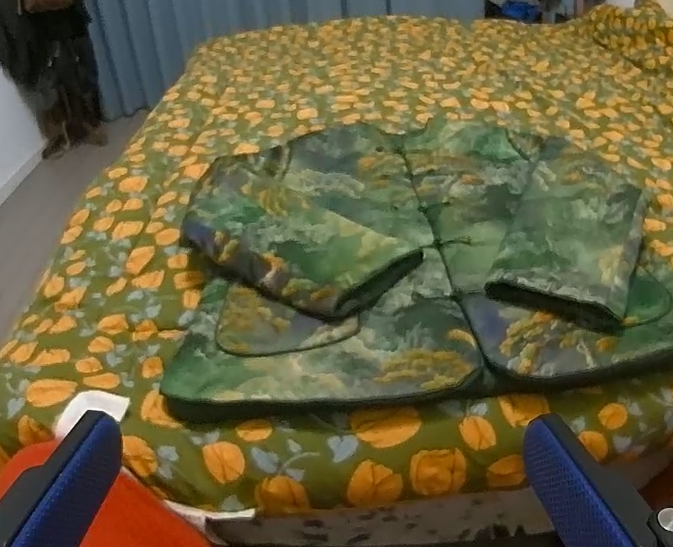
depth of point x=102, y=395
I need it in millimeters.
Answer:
388 mm
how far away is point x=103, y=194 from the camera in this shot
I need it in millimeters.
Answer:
756 mm
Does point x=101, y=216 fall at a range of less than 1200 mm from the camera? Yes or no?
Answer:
yes
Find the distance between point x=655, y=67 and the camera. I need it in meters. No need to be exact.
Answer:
1.16 m
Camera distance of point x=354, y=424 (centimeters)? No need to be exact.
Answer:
37 cm
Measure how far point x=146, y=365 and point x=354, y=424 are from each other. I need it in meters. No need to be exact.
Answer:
0.24 m
